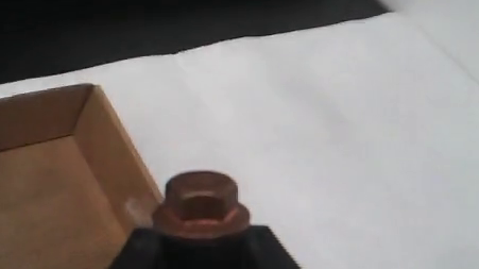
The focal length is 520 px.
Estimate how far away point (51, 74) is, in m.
0.360
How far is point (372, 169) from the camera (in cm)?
41.6
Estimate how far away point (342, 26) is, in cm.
52.4
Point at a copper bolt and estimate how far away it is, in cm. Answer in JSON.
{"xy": [201, 207], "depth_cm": 10.4}
